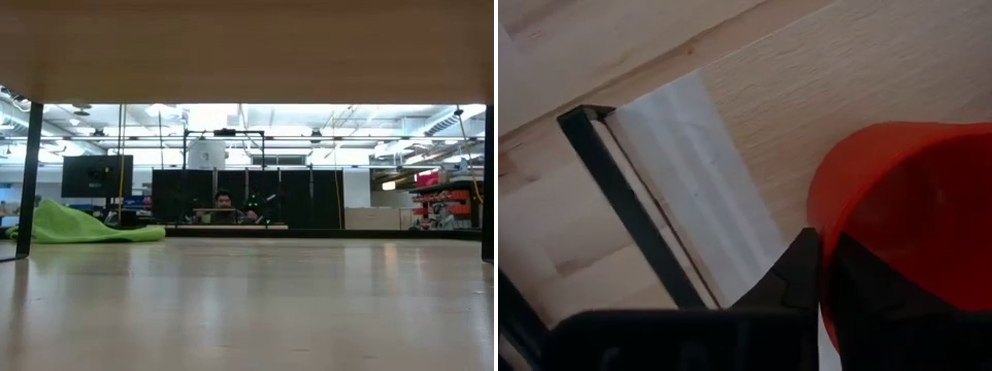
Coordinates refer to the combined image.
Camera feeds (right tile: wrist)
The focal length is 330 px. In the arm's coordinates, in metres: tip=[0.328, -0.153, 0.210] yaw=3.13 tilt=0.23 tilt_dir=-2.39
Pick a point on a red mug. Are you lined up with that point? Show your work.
Red mug: pixel (955, 227)
Spot straight below the gripper: (788, 198)
Offset right in the picture: about 0.073 m
Offset up in the picture: about -0.009 m
Picture right, in the arm's axes = (cos(yaw), sin(yaw)) = (cos(3.13), sin(3.13)) = (-1.000, 0.012)
Picture up, in the arm's axes = (-sin(yaw), cos(yaw)) = (-0.012, -1.000)
Move = offset right * picture right + offset up * picture up = 0.073 * (-1.000, 0.012) + (-0.009) * (-0.012, -1.000) = (-0.073, 0.010) m
Goal = tip + move = (0.328, -0.153) + (-0.073, 0.010) = (0.255, -0.143) m
Length of the move = sqrt((-0.073)^2 + 0.010^2) = 0.074 m
Lined up (within 0.02 m)? 0.074 >= 0.02, so no
